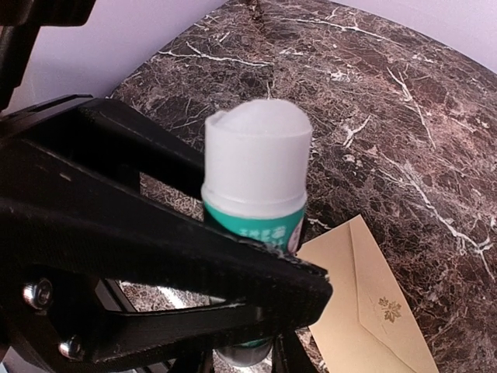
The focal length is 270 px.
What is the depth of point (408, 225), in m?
0.270
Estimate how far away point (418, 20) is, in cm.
40.3
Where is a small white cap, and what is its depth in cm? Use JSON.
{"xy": [258, 143], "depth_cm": 4.9}
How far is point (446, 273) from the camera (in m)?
0.234
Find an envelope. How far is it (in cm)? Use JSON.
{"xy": [366, 332], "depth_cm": 23.0}
